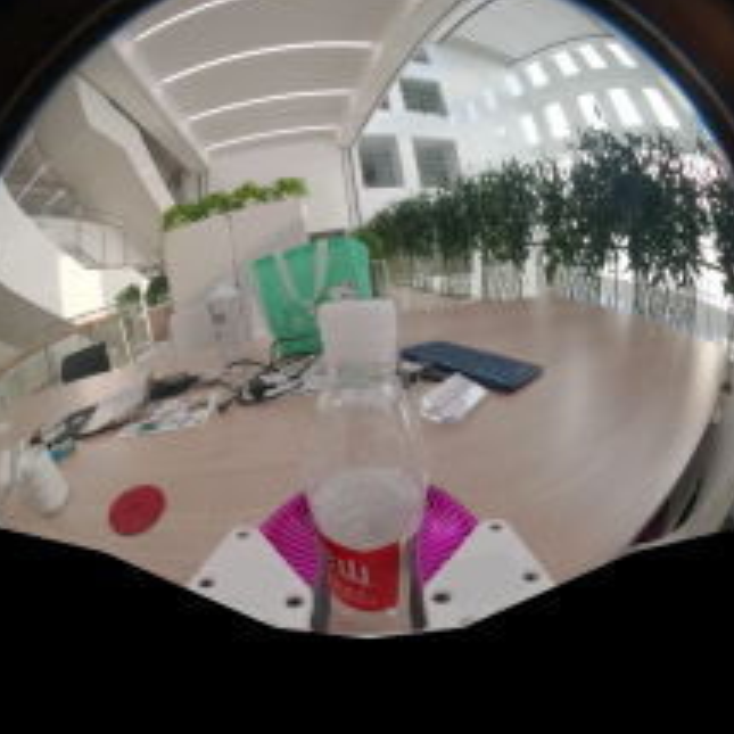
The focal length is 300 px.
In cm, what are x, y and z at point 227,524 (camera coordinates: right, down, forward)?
(-12.7, 14.2, 22.1)

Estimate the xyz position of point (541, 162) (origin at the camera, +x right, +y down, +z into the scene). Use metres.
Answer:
(1.426, -1.689, 1.666)

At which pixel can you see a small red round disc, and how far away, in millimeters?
(138, 510), 221 millimeters

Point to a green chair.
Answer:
(312, 288)

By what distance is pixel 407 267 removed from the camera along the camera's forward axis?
413.6 cm

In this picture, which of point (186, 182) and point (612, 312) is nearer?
point (612, 312)

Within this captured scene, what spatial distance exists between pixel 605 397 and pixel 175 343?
4.199ft

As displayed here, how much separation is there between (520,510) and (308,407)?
12.78 inches

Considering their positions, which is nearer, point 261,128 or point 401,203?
point 401,203

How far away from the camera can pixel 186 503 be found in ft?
0.799

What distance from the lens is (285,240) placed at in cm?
257.6

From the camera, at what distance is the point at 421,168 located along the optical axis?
5.496m

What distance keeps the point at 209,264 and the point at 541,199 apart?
303.3 cm

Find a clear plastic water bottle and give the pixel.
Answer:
(363, 466)

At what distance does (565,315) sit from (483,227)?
7.075 ft

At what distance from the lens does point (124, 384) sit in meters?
0.670

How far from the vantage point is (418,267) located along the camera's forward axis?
3915 millimetres

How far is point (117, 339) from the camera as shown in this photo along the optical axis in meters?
2.475

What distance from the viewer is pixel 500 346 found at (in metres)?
0.610
